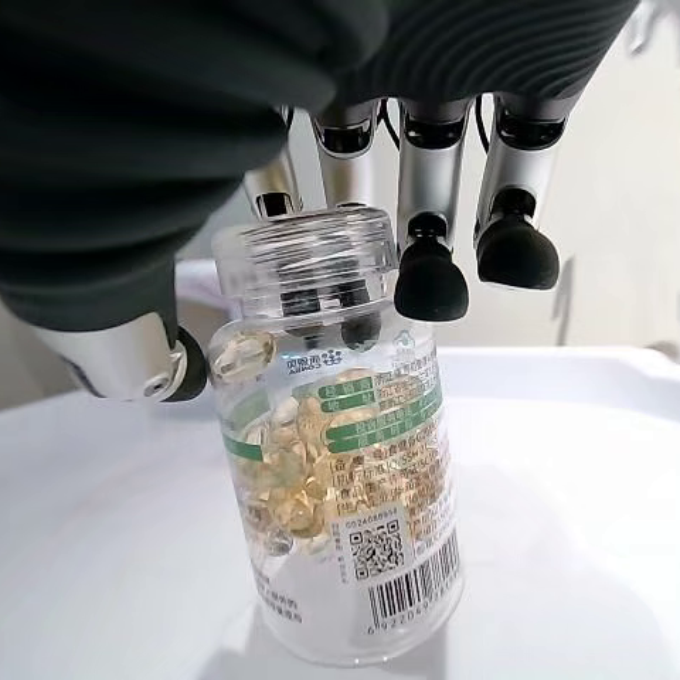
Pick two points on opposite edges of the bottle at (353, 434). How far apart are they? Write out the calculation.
Actual size ≈ 4.5 cm
Opposite edges: (229, 458), (442, 418)
Apparent size = √((442 - 229)² + (458 - 418)²) = 217 px
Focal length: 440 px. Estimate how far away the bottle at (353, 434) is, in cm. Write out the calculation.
Depth = focal length × actual size / apparent size = 440 × 4.5 / 217 = 9.1 cm
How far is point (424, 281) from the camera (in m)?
0.08
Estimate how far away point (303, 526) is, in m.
0.09
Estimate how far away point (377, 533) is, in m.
0.09
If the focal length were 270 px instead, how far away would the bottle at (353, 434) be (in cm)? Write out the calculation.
Depth = focal length × actual size / apparent size = 270 × 4.5 / 217 = 5.6 cm
